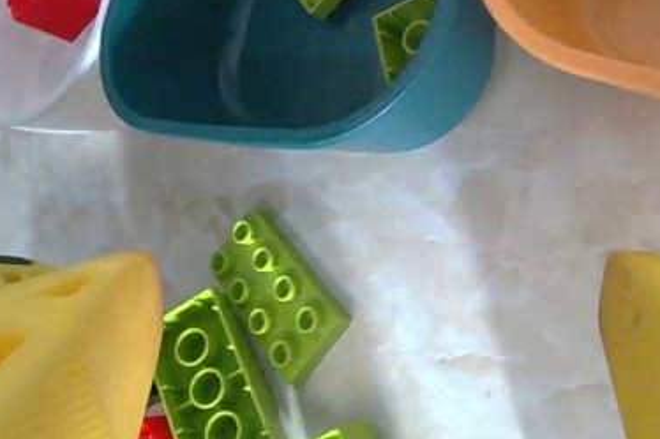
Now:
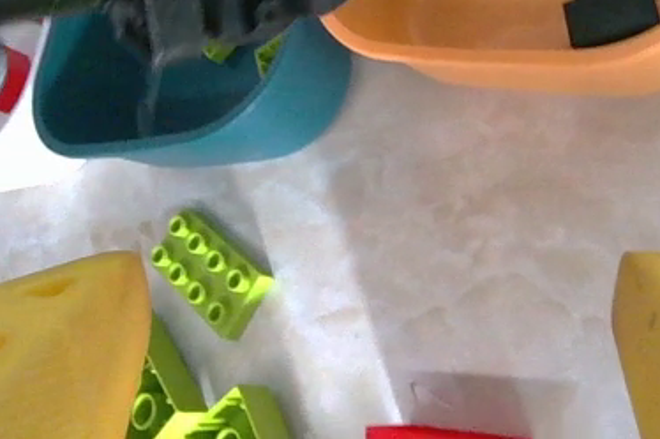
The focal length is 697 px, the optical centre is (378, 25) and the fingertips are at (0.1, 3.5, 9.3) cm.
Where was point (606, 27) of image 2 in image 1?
out of view
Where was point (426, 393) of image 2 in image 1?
out of view
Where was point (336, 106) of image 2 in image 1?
[474, 97]
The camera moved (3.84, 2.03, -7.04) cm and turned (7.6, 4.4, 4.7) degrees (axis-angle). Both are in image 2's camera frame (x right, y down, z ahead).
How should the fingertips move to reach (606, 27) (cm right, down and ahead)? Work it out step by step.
In image 1: out of view, so can't triangulate
Depth by eye: about 24.2 cm
Right of the camera = (x - centre x) * depth / focal length = (606 - 378) * 24.2 / 697 = 7.9 cm
Down from the camera = (y - centre y) * depth / focal length = (27 - 25) * 24.2 / 697 = 0.1 cm
From the fingertips = (right, down, depth) - fingertips = (7.9, 0.1, 24.2) - (0.1, 3.5, 9.3) = (7.8, -3.4, 14.9) cm
Between the fingers? no
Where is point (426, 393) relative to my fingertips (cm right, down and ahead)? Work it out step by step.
In image 1: out of view, so can't triangulate
Depth by eye: about 25.4 cm
Right of the camera: about 1.8 cm
Down from the camera: about 13.6 cm
From the fingertips = (right, down, depth) - fingertips = (1.8, 13.6, 25.4) - (0.1, 3.5, 9.3) = (1.7, 10.1, 16.1) cm
Between the fingers? no
